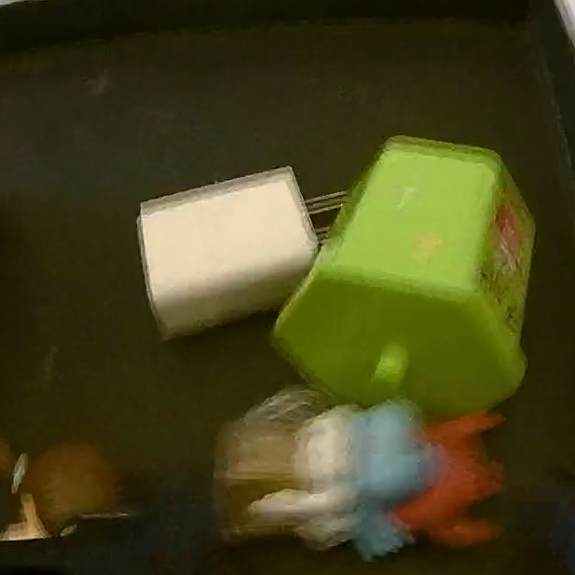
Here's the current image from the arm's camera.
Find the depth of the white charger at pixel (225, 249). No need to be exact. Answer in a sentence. The white charger at pixel (225, 249) is at a depth of 178 mm.
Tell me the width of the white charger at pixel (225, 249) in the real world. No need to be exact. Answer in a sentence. Width-wise, the white charger at pixel (225, 249) comes in at 45 mm.
